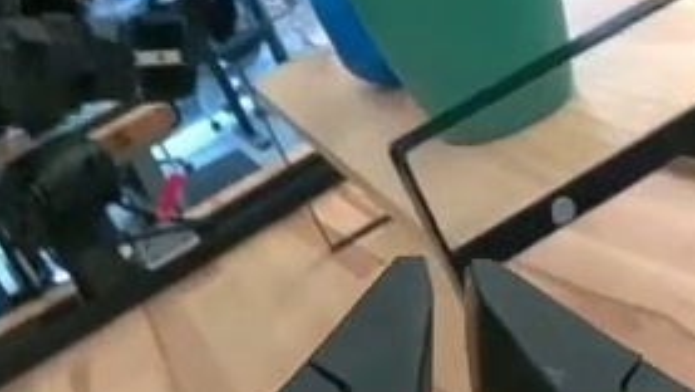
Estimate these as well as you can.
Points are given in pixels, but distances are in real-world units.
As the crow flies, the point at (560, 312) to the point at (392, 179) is 20.9 centimeters.
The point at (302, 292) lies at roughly 60.5 centimeters from the camera.
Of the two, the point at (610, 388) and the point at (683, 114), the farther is the point at (683, 114).
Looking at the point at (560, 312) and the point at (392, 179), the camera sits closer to the point at (560, 312).
